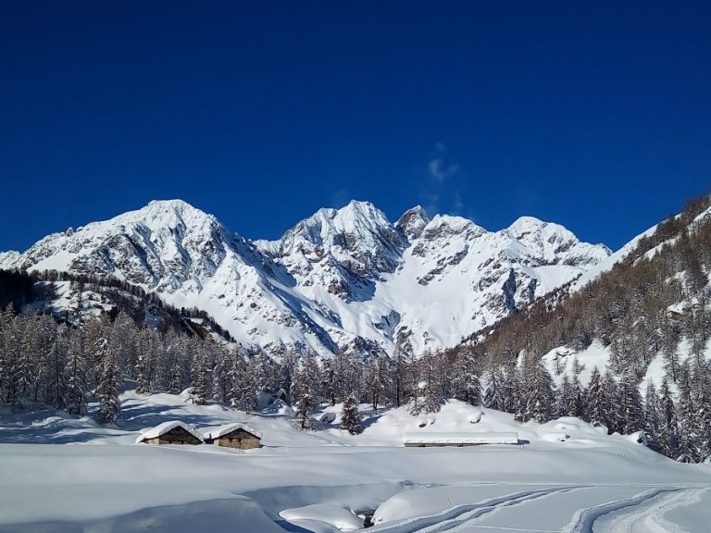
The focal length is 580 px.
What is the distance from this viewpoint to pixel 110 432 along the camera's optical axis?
209 feet

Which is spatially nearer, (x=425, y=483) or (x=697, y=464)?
(x=425, y=483)

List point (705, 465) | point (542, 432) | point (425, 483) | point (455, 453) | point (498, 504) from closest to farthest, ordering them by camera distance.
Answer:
point (498, 504) → point (425, 483) → point (455, 453) → point (705, 465) → point (542, 432)

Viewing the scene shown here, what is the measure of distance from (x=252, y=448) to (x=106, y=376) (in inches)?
919

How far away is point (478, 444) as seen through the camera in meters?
71.0

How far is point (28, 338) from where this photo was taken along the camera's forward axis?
69.4 metres

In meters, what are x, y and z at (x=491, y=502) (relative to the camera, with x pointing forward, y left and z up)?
(26.58, -6.08, -10.60)

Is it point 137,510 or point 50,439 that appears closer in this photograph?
point 137,510

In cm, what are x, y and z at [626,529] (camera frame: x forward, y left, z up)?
(2026, -918, -895)

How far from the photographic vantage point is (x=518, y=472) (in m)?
50.5

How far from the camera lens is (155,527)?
51.0 ft

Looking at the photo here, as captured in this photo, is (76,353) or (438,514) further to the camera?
(76,353)

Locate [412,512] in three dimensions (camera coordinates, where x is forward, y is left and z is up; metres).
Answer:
(24.00, -2.30, -10.04)

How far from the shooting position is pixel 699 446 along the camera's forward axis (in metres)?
73.6

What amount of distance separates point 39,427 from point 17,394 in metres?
7.28

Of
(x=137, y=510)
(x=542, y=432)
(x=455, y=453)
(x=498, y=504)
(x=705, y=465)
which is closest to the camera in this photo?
(x=137, y=510)

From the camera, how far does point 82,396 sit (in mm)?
69965

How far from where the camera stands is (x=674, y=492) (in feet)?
124

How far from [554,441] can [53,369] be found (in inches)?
2503

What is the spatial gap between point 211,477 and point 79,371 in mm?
47237

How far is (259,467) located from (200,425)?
40.0m

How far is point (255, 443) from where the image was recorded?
58670 millimetres

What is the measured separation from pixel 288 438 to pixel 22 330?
37946mm
